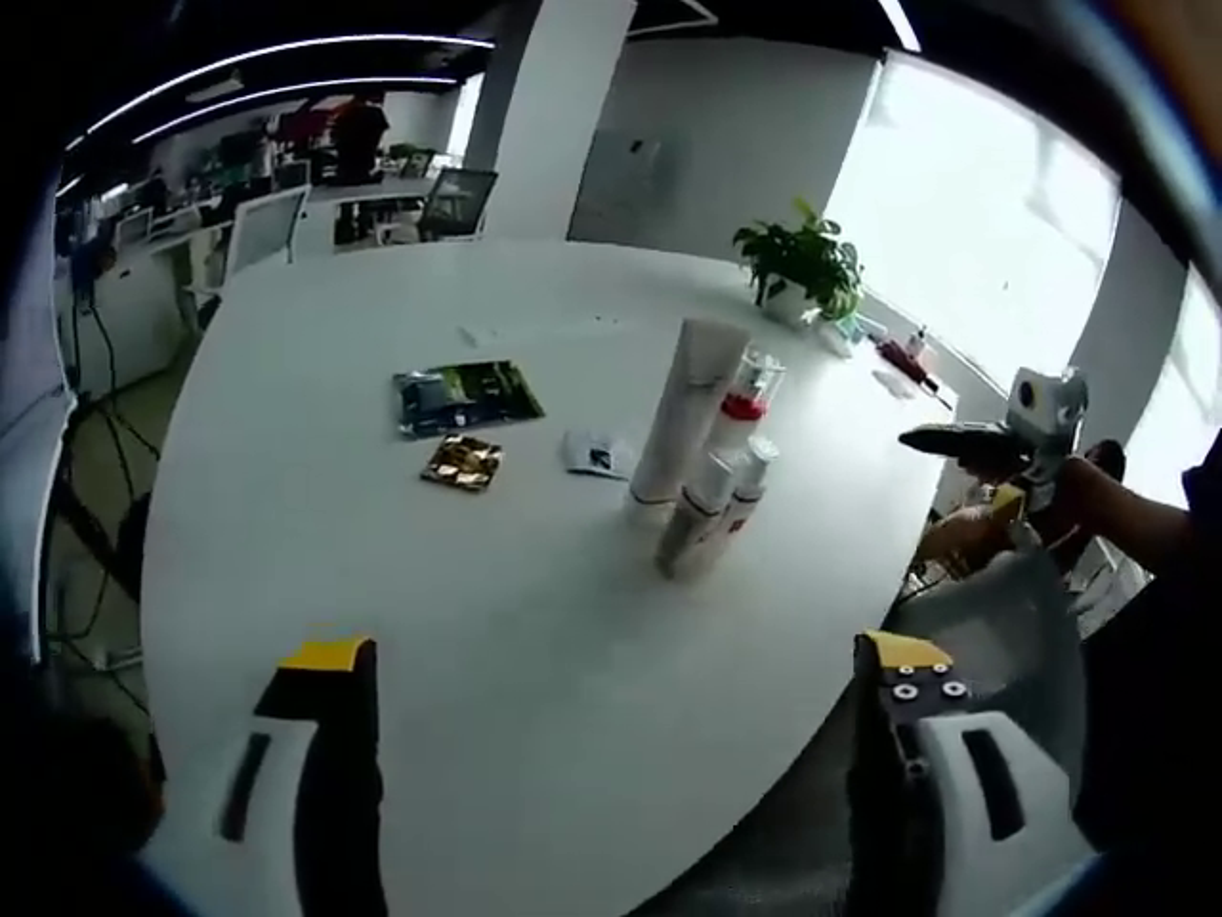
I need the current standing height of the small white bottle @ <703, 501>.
Roughly 11.4 centimeters.
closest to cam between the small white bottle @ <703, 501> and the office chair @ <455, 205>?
The small white bottle.
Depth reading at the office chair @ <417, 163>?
Roughly 256.4 centimeters.
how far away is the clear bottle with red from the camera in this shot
Roughly 28.8 centimeters.
